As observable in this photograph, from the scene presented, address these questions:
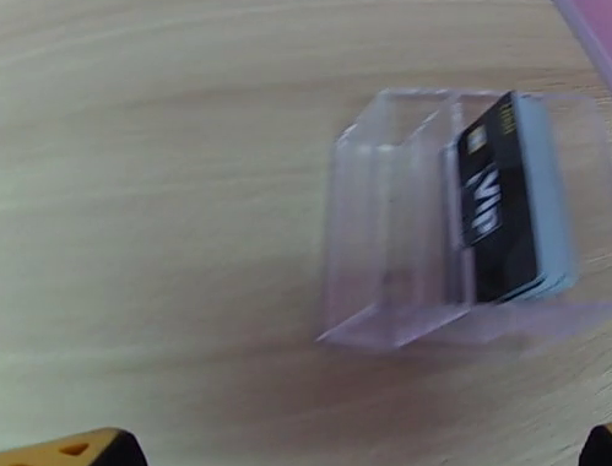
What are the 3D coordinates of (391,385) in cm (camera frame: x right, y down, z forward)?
(3.5, 6.4, 20.7)

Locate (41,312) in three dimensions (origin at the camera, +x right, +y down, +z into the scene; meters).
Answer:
(-0.125, 0.038, 0.215)

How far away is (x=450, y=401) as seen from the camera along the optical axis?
0.669ft

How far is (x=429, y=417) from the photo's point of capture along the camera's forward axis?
0.200m

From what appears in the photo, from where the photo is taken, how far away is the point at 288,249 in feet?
0.771

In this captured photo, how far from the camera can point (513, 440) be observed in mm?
195

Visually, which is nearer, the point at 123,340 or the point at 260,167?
the point at 123,340

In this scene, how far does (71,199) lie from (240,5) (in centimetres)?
16.8

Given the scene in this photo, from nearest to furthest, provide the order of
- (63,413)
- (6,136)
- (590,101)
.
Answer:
(63,413), (6,136), (590,101)

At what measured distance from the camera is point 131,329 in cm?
21.4

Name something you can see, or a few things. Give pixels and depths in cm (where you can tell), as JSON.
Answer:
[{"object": "cards", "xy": [499, 199], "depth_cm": 18.7}, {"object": "clear box", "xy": [388, 229]}]

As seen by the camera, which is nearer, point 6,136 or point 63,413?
point 63,413

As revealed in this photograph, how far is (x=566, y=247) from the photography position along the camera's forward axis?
0.164 meters

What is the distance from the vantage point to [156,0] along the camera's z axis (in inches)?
12.47

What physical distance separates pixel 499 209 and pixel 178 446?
0.158 metres

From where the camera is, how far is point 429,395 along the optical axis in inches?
8.06

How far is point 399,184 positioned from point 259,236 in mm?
74

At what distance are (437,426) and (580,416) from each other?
69mm
